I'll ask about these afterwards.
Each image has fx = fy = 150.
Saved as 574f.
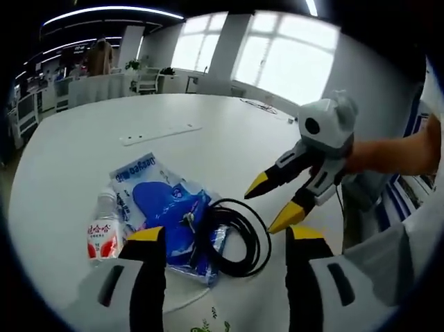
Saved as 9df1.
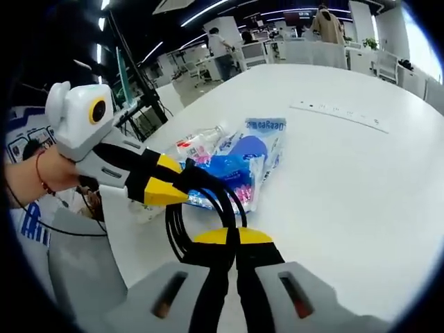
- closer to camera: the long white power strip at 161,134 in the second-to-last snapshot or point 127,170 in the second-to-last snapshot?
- Point 127,170 in the second-to-last snapshot.
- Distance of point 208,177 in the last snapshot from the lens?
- Roughly 150 mm.
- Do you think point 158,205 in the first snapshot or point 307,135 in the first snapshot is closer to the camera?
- Point 307,135 in the first snapshot.
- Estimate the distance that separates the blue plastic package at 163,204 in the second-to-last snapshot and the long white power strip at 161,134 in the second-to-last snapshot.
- Roughly 294 mm.
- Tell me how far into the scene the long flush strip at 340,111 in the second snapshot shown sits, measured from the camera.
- Roughly 288 mm.
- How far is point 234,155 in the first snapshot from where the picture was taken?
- Roughly 426 mm.
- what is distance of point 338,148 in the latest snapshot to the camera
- Roughly 219 mm.
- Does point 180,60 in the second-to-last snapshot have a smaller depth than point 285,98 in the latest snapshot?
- Nope.
